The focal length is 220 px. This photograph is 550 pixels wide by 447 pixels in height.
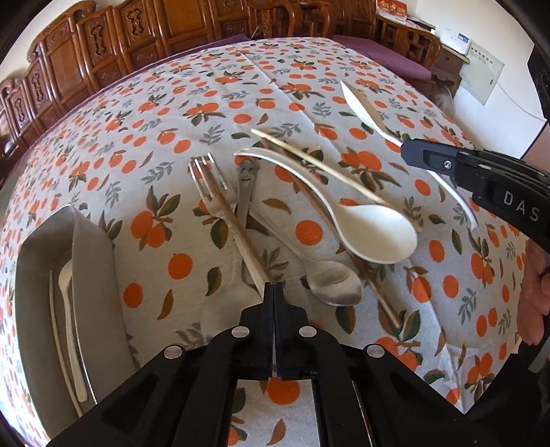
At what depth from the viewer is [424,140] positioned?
11.3 cm

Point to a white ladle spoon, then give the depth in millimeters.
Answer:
(371, 231), 150 millimeters

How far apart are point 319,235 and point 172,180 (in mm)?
146

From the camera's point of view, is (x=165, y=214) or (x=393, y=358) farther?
(x=165, y=214)

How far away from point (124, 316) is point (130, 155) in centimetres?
19.0

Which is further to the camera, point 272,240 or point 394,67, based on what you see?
point 394,67

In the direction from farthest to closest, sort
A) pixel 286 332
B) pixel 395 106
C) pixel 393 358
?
pixel 395 106, pixel 286 332, pixel 393 358

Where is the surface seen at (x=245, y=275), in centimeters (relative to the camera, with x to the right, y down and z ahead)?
(-2.1, 3.6, 14.7)

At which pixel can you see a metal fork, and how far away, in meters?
[207,171], 0.192 meters

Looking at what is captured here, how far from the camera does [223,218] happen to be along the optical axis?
168 mm

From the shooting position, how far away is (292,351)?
0.072 m

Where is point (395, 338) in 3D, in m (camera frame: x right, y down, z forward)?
(0.088, 0.082, 0.122)

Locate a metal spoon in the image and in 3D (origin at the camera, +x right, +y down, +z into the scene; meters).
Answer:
(330, 277), at (0.037, 0.036, 0.140)

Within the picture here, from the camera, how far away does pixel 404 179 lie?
190 mm

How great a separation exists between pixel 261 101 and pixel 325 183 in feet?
0.514

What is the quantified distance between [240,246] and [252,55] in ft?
1.431

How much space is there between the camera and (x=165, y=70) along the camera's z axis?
1.193 ft

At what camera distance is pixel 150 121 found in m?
0.248

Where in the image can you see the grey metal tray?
(87, 263)

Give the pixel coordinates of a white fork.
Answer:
(68, 312)

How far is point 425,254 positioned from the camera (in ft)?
0.498

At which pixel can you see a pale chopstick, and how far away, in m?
(319, 165), 0.190 m

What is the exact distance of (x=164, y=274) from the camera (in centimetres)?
14.7
